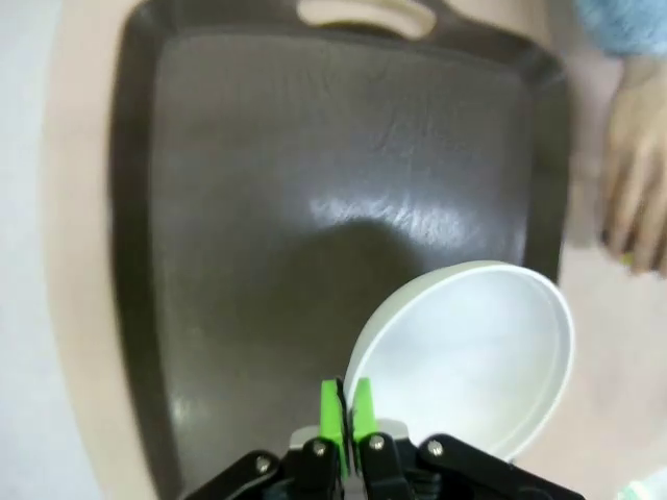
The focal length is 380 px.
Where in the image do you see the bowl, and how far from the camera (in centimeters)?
(474,355), 15.6 centimeters

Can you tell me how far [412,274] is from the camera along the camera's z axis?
0.238 meters

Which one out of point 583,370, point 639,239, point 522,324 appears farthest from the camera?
point 583,370

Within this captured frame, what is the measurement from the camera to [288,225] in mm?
219

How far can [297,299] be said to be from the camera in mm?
229

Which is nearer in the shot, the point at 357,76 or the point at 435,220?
the point at 357,76

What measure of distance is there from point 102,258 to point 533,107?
30.8 centimetres

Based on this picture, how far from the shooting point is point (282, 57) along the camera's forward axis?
0.200m

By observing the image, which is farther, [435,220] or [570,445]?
[570,445]

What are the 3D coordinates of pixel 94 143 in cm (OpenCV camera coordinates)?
(-14.4, -6.8, 19.0)

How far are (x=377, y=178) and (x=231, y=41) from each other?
122mm

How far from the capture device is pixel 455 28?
19.6 cm

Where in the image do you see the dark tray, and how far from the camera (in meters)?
(314, 156), 0.214 meters

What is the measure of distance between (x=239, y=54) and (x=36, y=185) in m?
0.154

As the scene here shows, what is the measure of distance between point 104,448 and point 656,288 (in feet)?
1.770

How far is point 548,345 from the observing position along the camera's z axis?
0.150 meters

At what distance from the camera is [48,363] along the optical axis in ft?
0.692

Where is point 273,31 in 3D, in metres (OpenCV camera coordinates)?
(-0.035, -0.133, 0.195)

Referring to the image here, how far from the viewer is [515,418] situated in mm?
158
